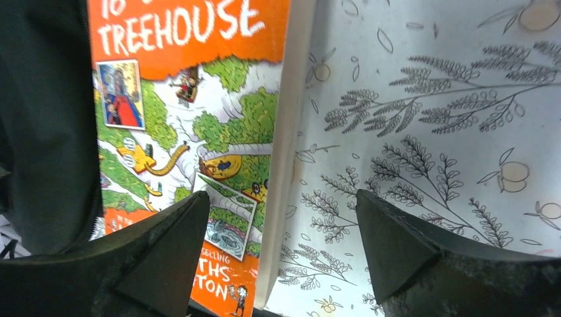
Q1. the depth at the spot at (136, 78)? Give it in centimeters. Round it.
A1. 16 cm.

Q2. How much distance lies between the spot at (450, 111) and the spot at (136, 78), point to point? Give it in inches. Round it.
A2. 6 in.

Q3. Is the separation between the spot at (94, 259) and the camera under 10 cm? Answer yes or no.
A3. Yes.

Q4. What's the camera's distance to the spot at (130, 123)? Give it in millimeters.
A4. 167 mm.

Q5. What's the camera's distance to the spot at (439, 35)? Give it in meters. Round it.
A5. 0.12 m.

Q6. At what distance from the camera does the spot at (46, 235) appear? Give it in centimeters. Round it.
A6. 22 cm.

